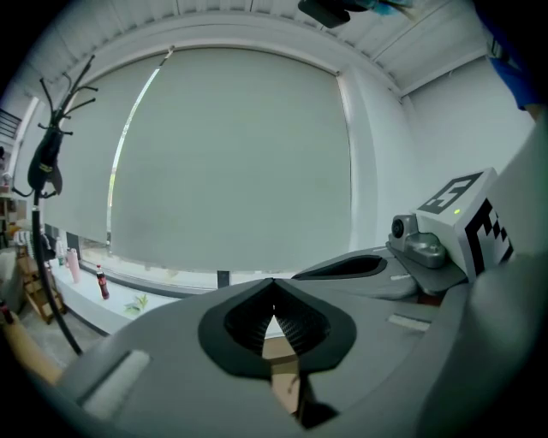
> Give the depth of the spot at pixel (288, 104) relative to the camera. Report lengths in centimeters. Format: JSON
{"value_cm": 82.0}
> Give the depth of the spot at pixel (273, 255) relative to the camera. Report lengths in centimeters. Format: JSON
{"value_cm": 80.0}
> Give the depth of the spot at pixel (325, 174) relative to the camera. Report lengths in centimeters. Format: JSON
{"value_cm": 90.0}
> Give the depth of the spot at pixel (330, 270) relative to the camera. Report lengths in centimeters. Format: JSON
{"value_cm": 12.4}
